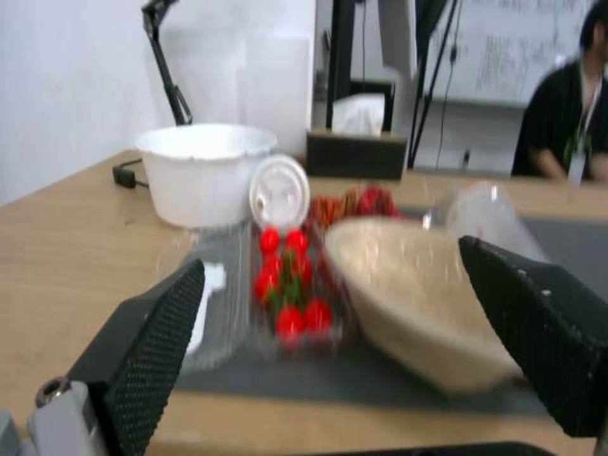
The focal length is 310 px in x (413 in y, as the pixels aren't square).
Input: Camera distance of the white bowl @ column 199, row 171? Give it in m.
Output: 0.434 meters
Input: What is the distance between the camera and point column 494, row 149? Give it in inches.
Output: 111.9 inches
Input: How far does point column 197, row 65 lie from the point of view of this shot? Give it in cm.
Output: 75.6 centimeters
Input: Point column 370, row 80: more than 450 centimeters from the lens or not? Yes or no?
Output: no
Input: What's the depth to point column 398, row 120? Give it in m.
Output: 2.705 meters
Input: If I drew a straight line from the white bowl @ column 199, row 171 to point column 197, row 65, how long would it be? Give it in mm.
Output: 422 millimeters
